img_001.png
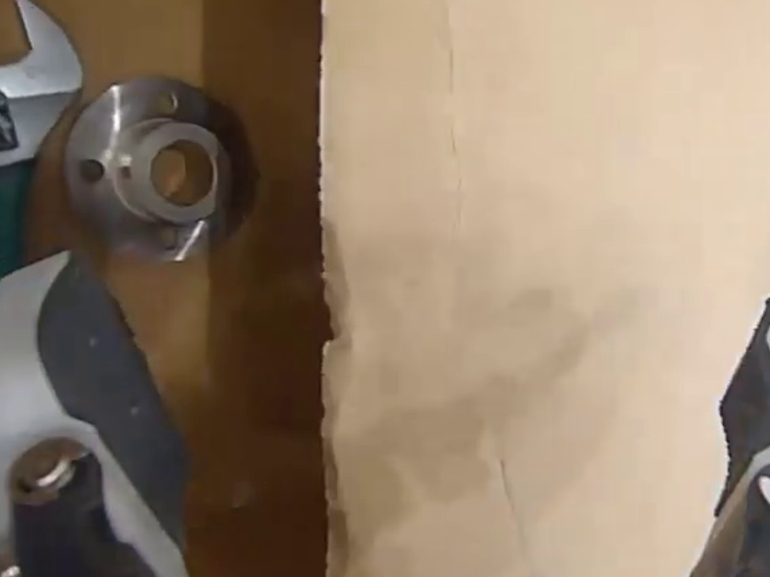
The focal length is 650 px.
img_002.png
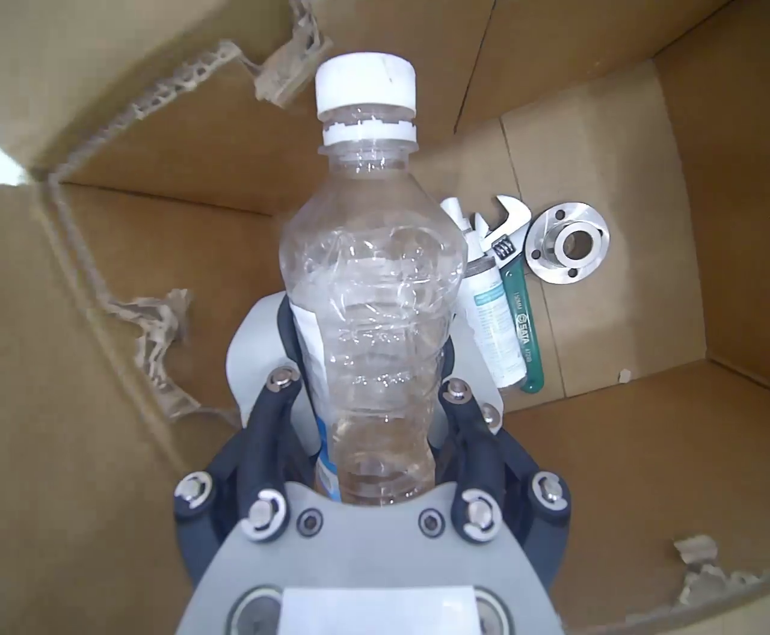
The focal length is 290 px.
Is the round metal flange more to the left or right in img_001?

Left

